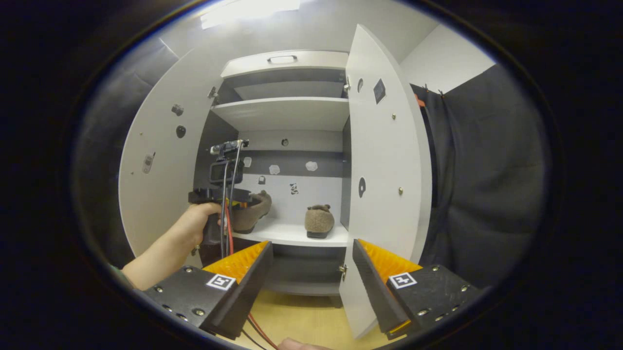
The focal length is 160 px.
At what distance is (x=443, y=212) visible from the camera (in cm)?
70.9

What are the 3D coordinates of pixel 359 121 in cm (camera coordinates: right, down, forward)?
(9.9, -13.8, 30.0)

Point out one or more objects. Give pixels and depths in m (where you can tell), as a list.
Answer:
- shoe cabinet (284,114): 0.519 m
- shelf (292,236): 0.402 m
- pale wooden floor (302,318)

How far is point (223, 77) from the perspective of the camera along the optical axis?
1.337 ft

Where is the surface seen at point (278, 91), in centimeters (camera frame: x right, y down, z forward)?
(-15.2, -43.4, 57.5)

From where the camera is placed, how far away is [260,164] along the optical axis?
671 mm

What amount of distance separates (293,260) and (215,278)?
588 mm

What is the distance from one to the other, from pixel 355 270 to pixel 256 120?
64.3 centimetres

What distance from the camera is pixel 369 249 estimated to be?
0.12 metres

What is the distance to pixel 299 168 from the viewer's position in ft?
2.18

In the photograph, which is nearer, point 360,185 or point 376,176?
point 376,176

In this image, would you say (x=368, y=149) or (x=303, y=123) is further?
(x=303, y=123)

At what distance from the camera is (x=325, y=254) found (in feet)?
1.97

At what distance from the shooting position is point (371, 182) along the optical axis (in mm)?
234

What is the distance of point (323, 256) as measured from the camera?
1.967 ft

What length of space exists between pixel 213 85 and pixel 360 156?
0.56 m

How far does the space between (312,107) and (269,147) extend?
30.2 cm

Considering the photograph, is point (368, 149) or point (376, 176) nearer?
point (376, 176)
